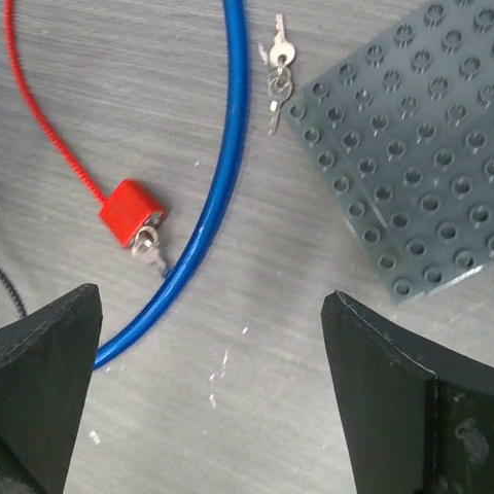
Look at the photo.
Please compute the straight-line distance between the key @ (282, 54) and the small red lock @ (131, 211). Report lengths in mm.
=> Approximately 130 millimetres.
Could a parallel gripper set to 10 millimetres close around the small red lock?
=> No.
Camera distance of the key @ (282, 54) in mm?
=> Approximately 259 millimetres.
